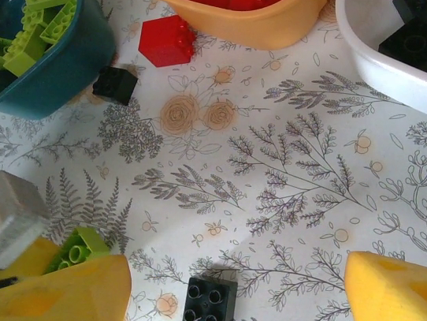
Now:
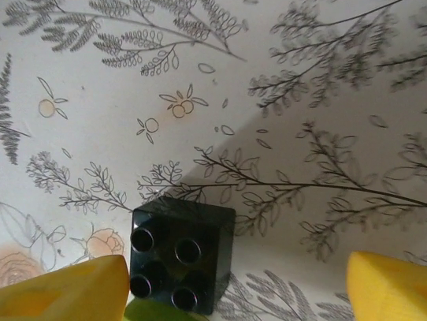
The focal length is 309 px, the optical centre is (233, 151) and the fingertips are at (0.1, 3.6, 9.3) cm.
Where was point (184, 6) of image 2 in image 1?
[219, 185]
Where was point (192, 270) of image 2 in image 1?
[215, 308]
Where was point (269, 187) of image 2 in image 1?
[254, 271]
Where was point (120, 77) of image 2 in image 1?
[186, 214]
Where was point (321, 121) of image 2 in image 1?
[277, 239]
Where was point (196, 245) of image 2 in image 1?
[218, 293]
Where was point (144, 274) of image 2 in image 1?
[193, 309]
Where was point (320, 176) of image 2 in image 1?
[277, 266]
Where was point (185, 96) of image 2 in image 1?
[217, 225]
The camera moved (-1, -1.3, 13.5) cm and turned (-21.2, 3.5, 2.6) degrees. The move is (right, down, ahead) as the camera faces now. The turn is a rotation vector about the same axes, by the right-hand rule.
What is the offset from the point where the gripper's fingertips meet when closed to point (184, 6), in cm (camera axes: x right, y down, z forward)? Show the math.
In image 1: (219, 185)
Lens distortion: small
With the camera's turn undone = (219, 185) rotated by (21.2, -3.5, -2.6) degrees = (198, 70)
Shift in y = 70 − 6 = 64 px
Pixels from centre = 70 − 151 = -81 px
Depth = (focal length × move down − pixels from centre × move ahead) ÷ shift = (309 × (-1.3) − (-81) × 13.5) ÷ 64 = (-401.7 − (-1093.5)) ÷ 64 = 691.8 ÷ 64 = 10.8 cm
Right of the camera = (x − centre x) × depth ÷ focal length = (184 − 233) × 10.8 ÷ 309 = -1.7 cm
Down from the camera = (y − centre y) × depth ÷ focal length = (6 − 151) × 10.8 ÷ 309 = -5.1 cm
Offset = (right, down, depth) − fingertips = (-1.7, -5.1, 10.8) − (0.1, 3.6, 9.3) = (-1.8, -8.7, 1.5) cm
Between the fingers? no
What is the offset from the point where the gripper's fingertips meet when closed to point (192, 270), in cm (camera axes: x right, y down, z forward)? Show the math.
In image 1: (215, 308)
Lens distortion: small
With the camera's turn undone = (215, 308) rotated by (21.2, -3.5, -2.6) degrees = (203, 183)
Shift in y = 183 − 270 = -87 px
Pixels from centre = 183 − 151 = 32 px
Depth = (focal length × move down − pixels from centre × move ahead) ÷ shift = (309 × (-1.3) − 32 × 13.5) ÷ (-87) = (-401.7 − 432) ÷ (-87) = -833.7 ÷ (-87) = 9.6 cm
Right of the camera = (x − centre x) × depth ÷ focal length = (192 − 233) × 9.6 ÷ 309 = -1.3 cm
Down from the camera = (y − centre y) × depth ÷ focal length = (270 − 151) × 9.6 ÷ 309 = 3.7 cm
Offset = (right, down, depth) − fingertips = (-1.3, 3.7, 9.6) − (0.1, 3.6, 9.3) = (-1.4, 0.1, 0.3) cm
Between the fingers? yes
